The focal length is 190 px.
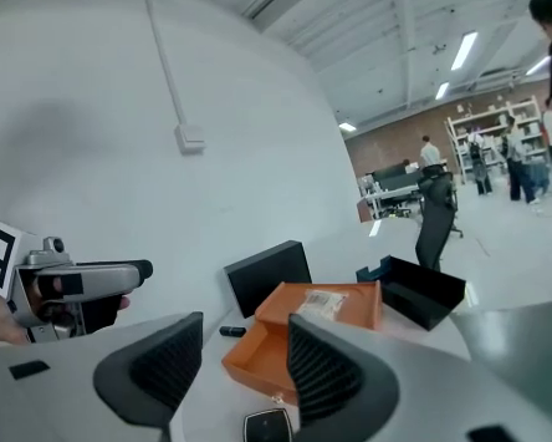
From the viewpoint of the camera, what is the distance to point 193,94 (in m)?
0.613

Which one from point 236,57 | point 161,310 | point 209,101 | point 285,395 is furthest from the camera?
point 236,57

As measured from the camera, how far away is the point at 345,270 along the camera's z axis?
62.5 cm

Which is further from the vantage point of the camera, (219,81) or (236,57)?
(236,57)

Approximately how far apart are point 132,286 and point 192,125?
22.68 inches

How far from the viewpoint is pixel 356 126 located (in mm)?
4904

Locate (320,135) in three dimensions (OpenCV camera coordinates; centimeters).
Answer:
(38.7, -72.1, 152.9)

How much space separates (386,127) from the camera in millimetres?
4596

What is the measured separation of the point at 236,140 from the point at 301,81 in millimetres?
1296

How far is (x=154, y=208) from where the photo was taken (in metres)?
0.456

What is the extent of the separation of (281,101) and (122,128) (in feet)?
3.365

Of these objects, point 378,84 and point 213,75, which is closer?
point 213,75

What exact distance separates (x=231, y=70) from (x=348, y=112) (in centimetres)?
434.3

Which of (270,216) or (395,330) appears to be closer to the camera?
(395,330)

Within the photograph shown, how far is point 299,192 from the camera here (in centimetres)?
106.5

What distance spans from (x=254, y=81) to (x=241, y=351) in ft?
4.094

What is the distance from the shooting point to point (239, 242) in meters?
0.676

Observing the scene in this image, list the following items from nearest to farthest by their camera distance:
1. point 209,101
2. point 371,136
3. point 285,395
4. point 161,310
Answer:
point 285,395
point 161,310
point 209,101
point 371,136

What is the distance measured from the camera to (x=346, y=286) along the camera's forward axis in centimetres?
40.1

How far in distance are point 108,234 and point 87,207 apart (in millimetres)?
88

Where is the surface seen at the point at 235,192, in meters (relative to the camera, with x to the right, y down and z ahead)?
(-0.153, -0.111, 0.703)

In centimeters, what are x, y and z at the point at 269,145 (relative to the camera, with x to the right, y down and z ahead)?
(-2.8, -38.9, 93.1)

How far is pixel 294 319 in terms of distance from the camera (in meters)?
0.102
